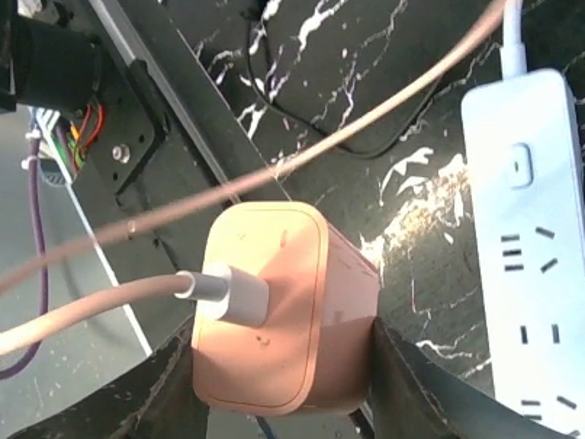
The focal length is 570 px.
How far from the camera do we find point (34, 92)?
1.347 ft

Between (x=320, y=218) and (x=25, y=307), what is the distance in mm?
494

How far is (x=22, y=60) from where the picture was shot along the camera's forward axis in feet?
1.279

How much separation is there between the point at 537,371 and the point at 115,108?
343mm

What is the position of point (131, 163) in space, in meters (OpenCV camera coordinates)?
(-0.119, -0.041, 0.423)

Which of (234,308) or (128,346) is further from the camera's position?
(128,346)

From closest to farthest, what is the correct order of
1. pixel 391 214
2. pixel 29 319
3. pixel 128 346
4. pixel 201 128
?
1. pixel 391 214
2. pixel 201 128
3. pixel 128 346
4. pixel 29 319

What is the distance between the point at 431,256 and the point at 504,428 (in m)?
0.224

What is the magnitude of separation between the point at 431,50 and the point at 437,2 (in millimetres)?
24

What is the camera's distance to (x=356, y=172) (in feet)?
1.050

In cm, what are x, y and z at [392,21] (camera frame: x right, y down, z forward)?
(5.4, -10.5, 30.9)

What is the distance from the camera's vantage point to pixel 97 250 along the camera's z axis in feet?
1.501

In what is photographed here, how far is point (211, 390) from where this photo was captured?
0.110 m

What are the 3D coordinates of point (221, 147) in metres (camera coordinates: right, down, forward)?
(-0.048, -0.048, 0.389)

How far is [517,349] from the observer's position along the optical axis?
239 millimetres

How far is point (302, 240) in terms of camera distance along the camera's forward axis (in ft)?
0.369

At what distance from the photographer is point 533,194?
23.7 centimetres

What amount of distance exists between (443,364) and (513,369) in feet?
0.169

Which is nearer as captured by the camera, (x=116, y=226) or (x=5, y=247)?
(x=116, y=226)

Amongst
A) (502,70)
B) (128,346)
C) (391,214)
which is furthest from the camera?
(128,346)

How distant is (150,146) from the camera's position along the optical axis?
0.411 m

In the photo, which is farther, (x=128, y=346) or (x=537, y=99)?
(x=128, y=346)

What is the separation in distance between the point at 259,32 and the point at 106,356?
0.901 ft
